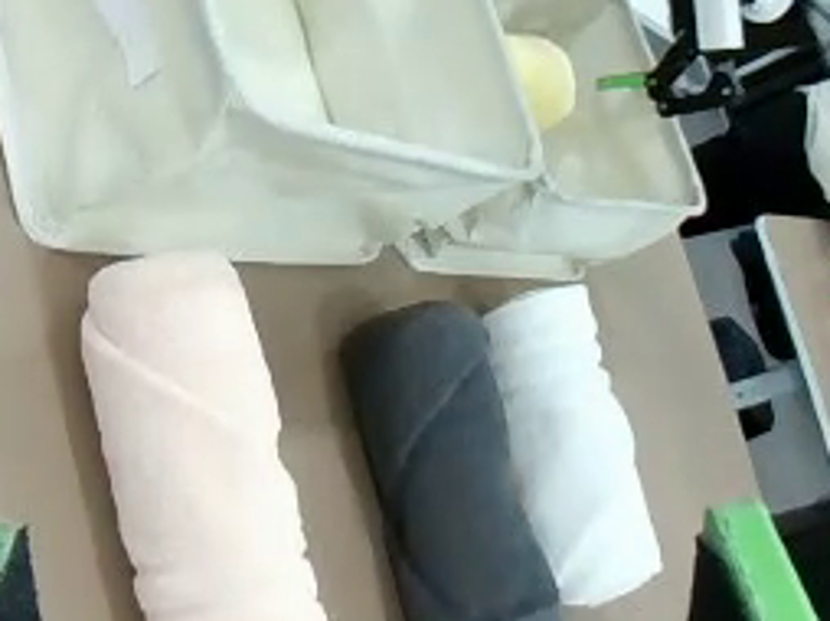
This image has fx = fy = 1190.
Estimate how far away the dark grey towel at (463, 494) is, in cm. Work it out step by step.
Physical size: about 7.5 cm
Opposite edges: (383, 517), (516, 480)
Size in pixels = sqrt((516 - 383)^2 + (517 - 480)^2) = 138 px
Distance from the camera = focal length * physical size / size in pixels = 1190 * 7.5 / 138 = 64.7 cm
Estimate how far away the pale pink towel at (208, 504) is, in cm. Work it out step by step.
Physical size: about 7.4 cm
Opposite edges: (122, 524), (291, 485)
Size in pixels = sqrt((291 - 122)^2 + (524 - 485)^2) = 173 px
Distance from the camera = focal length * physical size / size in pixels = 1190 * 7.4 / 173 = 50.9 cm
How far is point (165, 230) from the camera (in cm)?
57.1
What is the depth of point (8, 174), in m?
0.529
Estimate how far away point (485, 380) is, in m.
0.656
